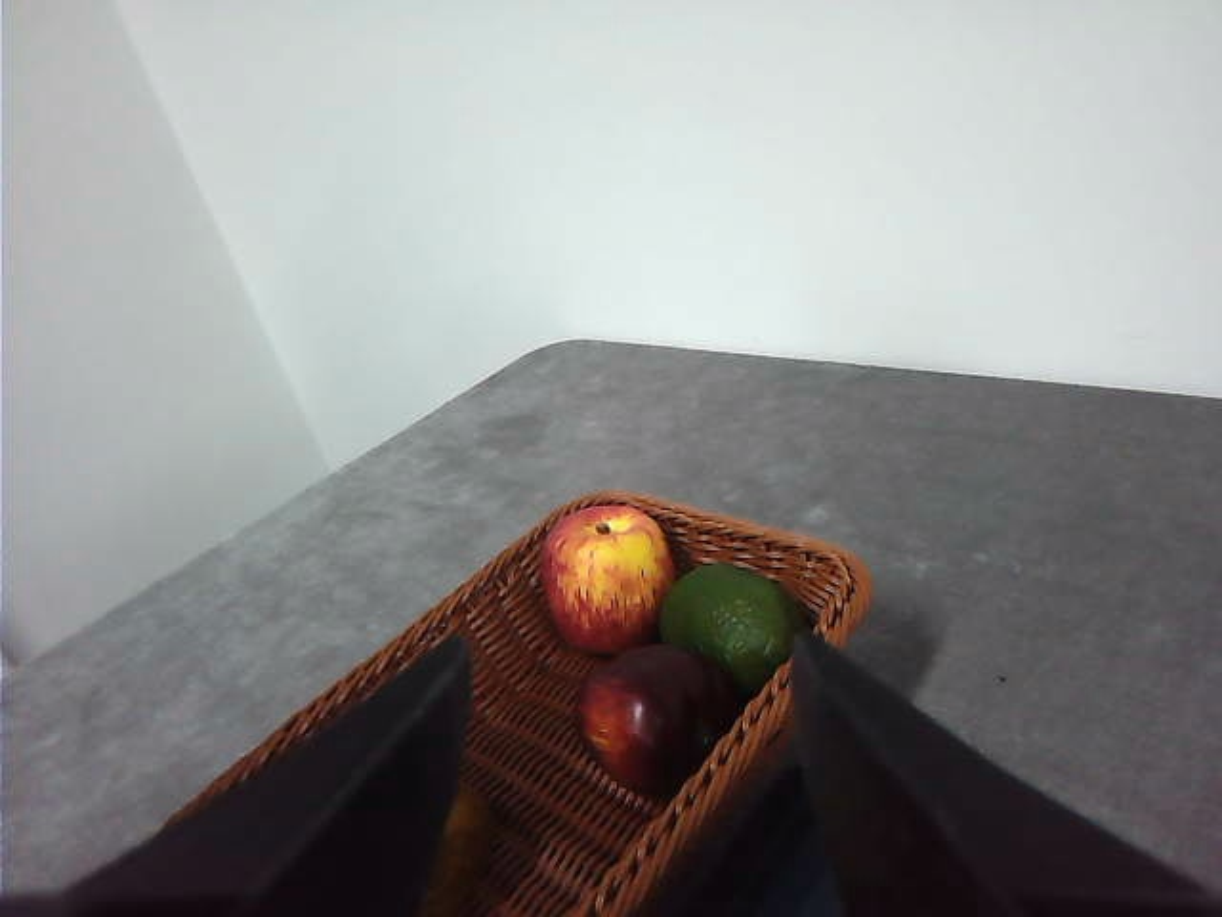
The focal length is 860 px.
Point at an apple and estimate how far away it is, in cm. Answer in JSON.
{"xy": [608, 575], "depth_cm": 42.0}
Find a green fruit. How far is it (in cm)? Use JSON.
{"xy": [730, 619], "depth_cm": 38.0}
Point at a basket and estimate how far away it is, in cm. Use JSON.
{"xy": [802, 575], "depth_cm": 40.7}
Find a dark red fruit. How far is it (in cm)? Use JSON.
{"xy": [650, 713], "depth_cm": 34.1}
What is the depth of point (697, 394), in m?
0.73
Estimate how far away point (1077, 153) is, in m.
0.54
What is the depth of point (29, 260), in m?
0.99
